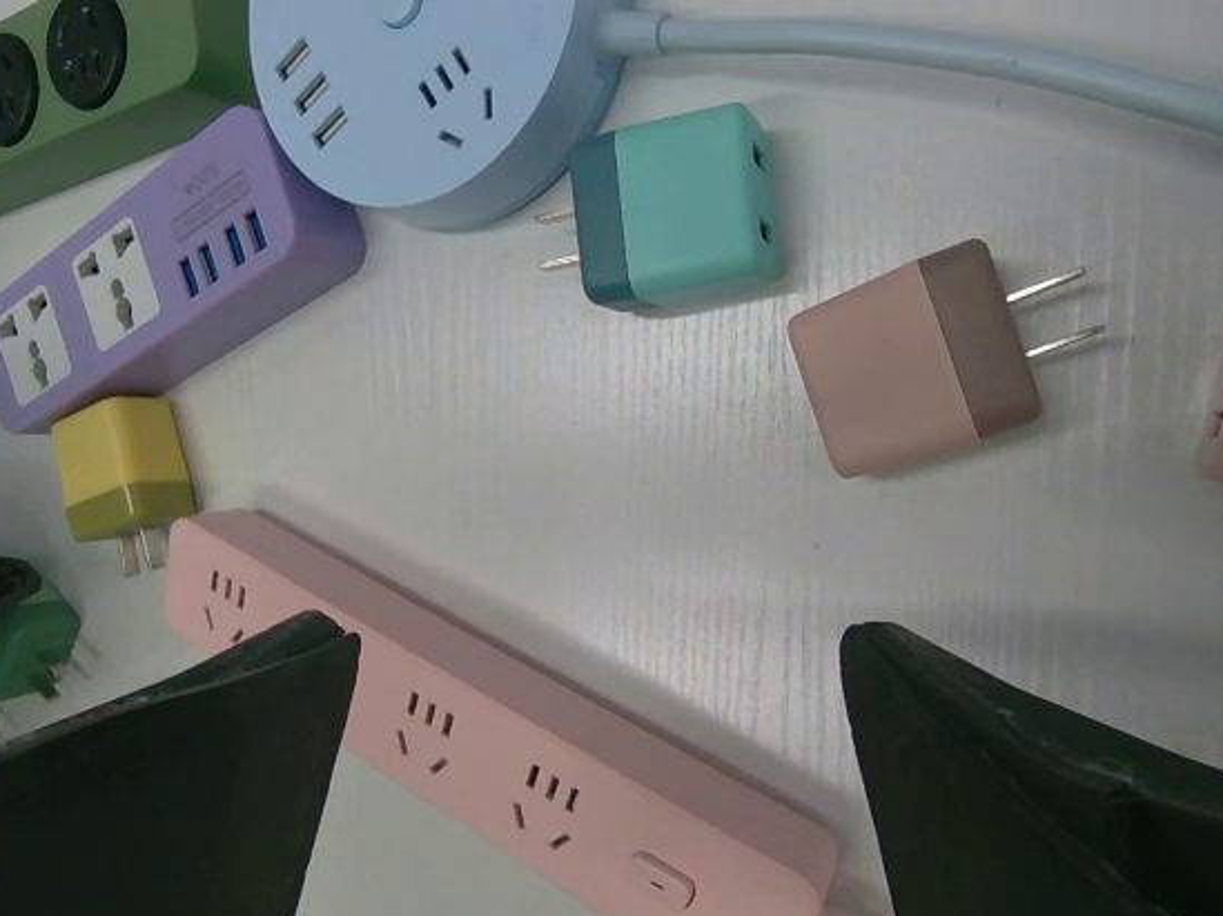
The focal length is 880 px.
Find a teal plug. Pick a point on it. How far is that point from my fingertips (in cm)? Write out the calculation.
Where the fingertips would meet: at (594, 637), depth ~ 14.9 cm
Teal plug: at (676, 212), depth ~ 20.7 cm
Ahead = object depth - fingertip depth = 20.7 - 14.9 = 5.8 cm
Right of the fingertips ~ 1.8 cm
Down from the fingertips ~ -9.3 cm
Total distance = sqrt(ahead**2 + right**2 + down**2) = sqrt(5.8**2 + 1.8**2 + (-9.3)**2) = 11.1 cm
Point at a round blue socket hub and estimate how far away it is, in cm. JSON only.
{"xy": [433, 112], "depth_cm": 22.9}
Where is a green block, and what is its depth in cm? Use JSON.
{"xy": [186, 72], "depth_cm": 26.5}
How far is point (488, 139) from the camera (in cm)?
22.3
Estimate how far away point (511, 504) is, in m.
0.265
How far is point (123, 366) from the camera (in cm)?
28.9
